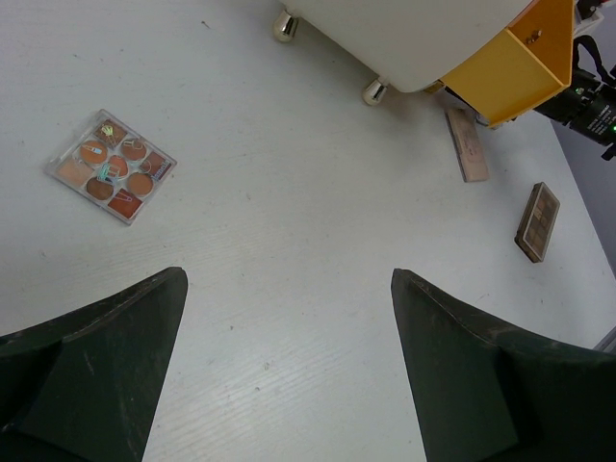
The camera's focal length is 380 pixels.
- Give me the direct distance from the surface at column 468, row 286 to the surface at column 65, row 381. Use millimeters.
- approximately 466 millimeters
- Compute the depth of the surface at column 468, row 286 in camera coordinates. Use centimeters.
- approximately 46.5 centimeters
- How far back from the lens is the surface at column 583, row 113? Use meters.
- approximately 0.427 meters
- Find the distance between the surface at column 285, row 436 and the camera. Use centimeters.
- approximately 31.7 centimeters
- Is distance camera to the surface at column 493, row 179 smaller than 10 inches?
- no
